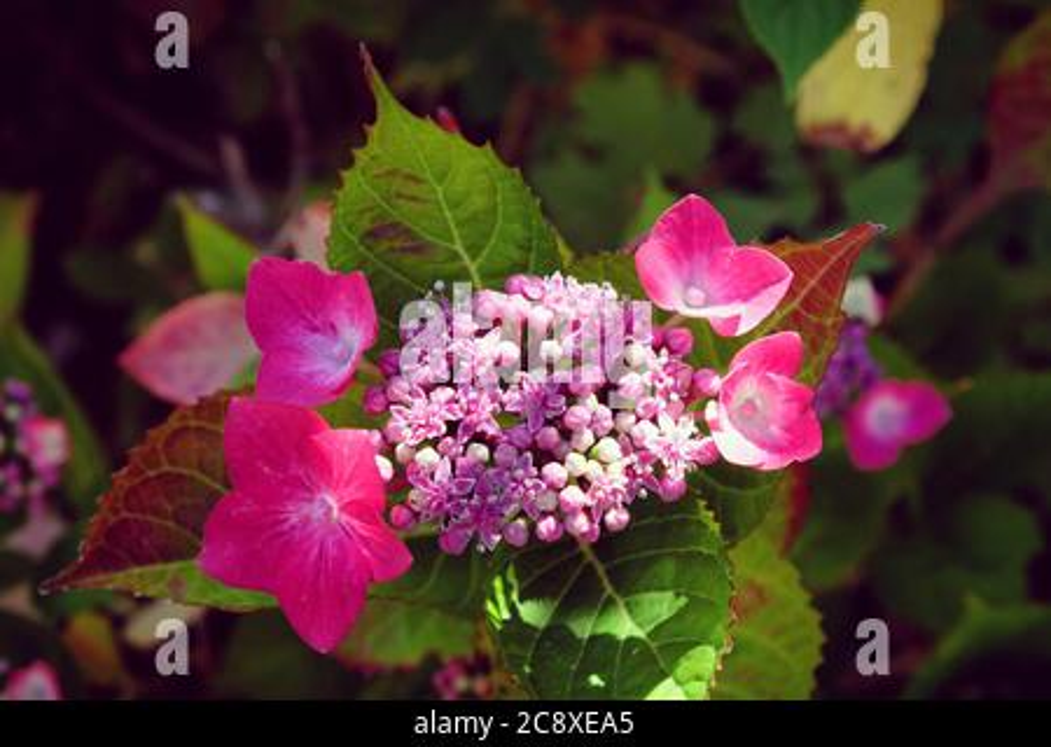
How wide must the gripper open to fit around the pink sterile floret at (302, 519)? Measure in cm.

approximately 3.4 cm

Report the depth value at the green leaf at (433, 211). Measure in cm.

approximately 38.3 cm

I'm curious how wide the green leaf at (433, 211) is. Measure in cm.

approximately 4.4 cm

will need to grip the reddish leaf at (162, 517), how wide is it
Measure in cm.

approximately 4.1 cm

